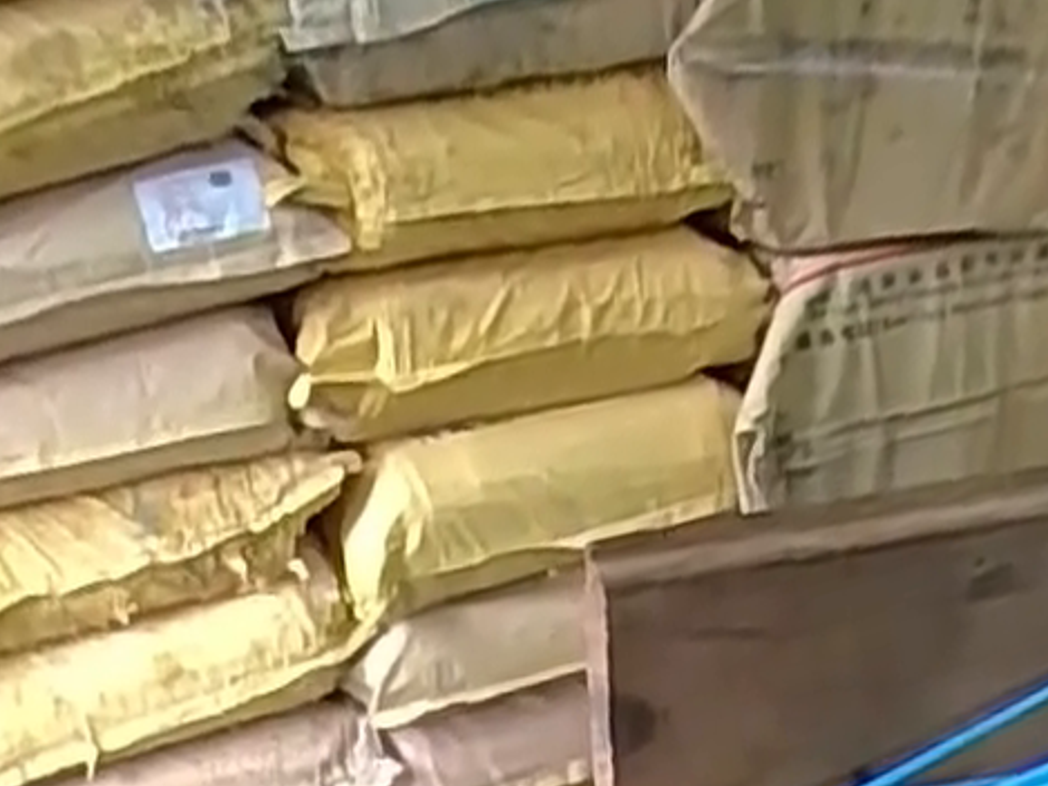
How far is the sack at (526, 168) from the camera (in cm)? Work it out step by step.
Endpoints: (277, 194), (702, 145)
Real size ≈ 35.8 cm
Size in pixels = √((702 - 277)² + (194 - 145)²) = 428 px
Focal length ≈ 1620 px
Distance from the camera = focal length · real size / size in pixels = 1620 · 35.8 / 428 = 135.5 cm
